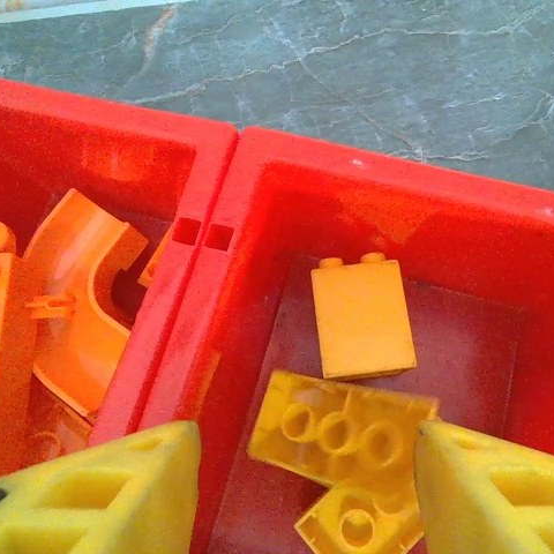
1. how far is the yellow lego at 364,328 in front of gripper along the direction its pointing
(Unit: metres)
0.062 metres
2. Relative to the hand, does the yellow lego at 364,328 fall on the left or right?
right
